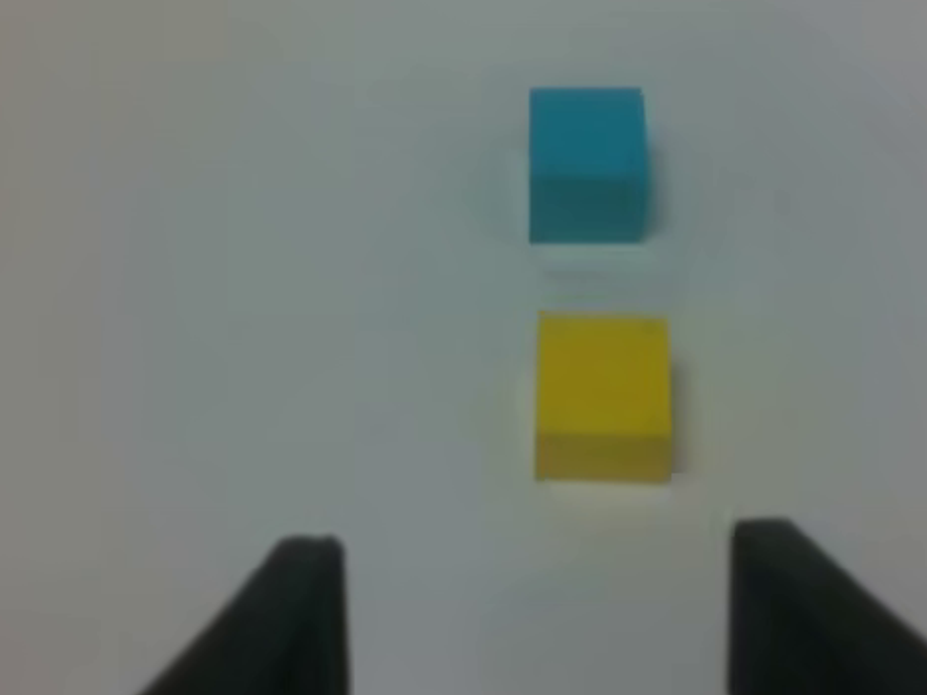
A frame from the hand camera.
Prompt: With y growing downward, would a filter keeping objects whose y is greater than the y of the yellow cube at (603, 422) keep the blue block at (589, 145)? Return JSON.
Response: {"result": "no"}

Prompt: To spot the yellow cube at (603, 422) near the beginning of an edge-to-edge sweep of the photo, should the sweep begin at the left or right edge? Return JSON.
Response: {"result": "right"}

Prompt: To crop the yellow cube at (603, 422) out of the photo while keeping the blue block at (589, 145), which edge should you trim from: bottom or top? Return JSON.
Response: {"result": "bottom"}

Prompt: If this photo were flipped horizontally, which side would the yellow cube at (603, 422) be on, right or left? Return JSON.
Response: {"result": "left"}

